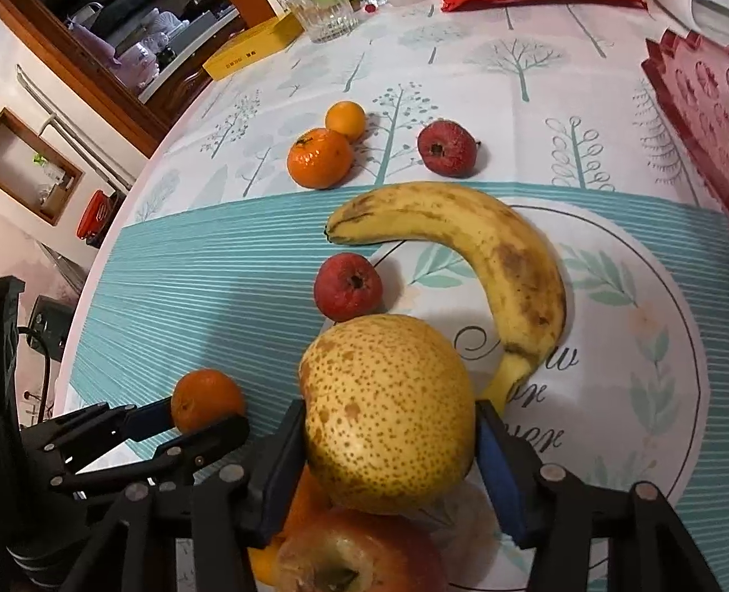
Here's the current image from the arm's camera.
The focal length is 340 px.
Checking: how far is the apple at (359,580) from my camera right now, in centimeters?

8.1

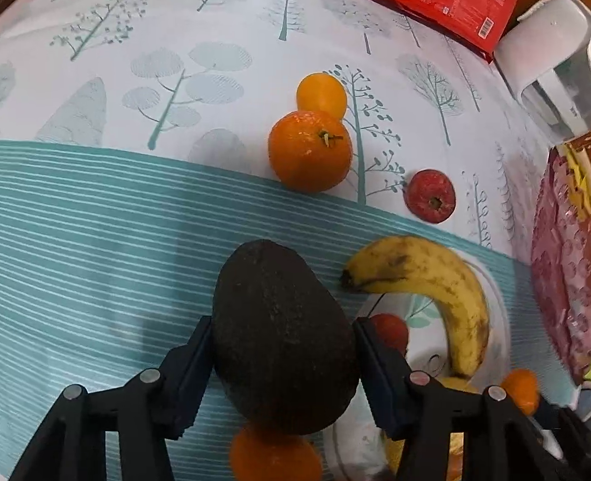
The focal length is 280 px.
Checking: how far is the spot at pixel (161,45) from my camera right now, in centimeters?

14.9

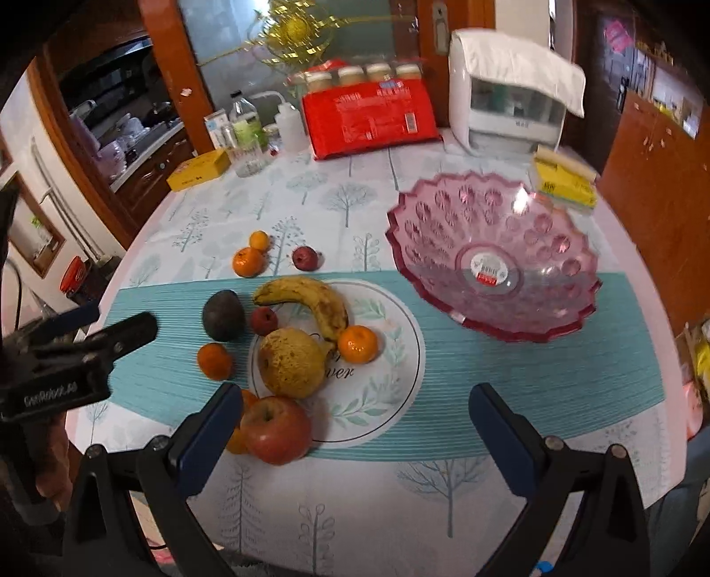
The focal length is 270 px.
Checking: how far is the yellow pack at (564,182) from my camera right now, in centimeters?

35.3

